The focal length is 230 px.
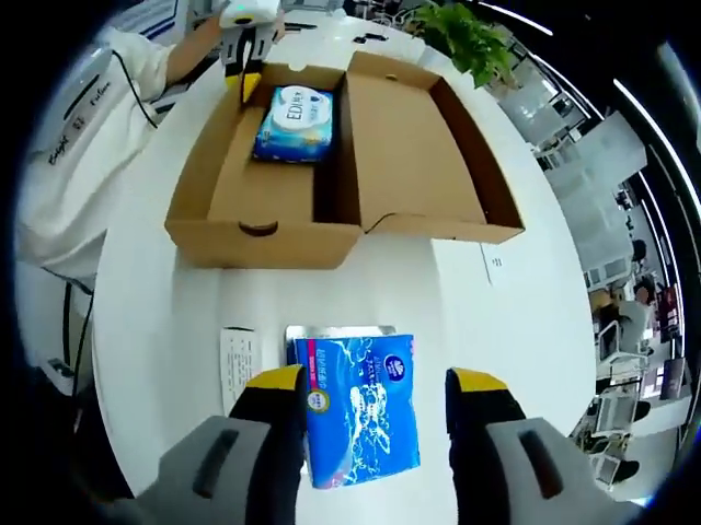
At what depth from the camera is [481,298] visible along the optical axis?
31.7cm

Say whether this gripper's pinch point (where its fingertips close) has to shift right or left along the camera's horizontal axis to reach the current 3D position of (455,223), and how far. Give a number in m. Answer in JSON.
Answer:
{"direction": "right", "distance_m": 0.051}

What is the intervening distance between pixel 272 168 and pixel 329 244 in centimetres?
16.2

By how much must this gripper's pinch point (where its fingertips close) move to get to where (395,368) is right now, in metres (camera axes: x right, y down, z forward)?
(0.009, 0.024, 0.039)

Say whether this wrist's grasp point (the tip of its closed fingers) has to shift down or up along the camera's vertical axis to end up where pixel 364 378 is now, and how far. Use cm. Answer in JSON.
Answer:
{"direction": "down", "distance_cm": 2.6}

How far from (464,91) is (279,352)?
108.3 centimetres

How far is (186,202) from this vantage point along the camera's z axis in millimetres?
148

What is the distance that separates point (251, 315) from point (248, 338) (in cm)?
7.0

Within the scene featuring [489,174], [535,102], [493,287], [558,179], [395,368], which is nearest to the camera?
[395,368]

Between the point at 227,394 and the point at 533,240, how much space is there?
611 mm

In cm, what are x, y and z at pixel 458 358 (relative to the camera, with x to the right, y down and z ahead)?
(11.5, 11.9, 26.9)

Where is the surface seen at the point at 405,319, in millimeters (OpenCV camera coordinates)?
(42, 61, 260)

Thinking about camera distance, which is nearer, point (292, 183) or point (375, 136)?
point (375, 136)

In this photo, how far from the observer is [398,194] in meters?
0.191

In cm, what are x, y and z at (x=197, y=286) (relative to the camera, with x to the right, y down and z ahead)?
(-17.7, 2.0, 18.9)

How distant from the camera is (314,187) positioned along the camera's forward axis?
26.8 centimetres

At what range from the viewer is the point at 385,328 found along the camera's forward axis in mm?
247

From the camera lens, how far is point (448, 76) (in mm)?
681

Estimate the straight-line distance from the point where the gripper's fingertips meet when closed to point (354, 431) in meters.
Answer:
0.069

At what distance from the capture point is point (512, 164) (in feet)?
1.830

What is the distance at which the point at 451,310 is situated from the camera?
0.289 metres

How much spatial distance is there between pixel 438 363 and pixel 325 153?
0.963 feet

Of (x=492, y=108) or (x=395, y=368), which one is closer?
(x=395, y=368)

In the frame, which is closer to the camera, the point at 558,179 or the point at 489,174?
the point at 489,174

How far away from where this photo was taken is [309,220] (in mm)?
253

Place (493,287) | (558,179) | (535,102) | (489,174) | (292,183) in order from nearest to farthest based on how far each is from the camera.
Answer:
(489,174), (292,183), (493,287), (558,179), (535,102)

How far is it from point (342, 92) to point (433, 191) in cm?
20.2
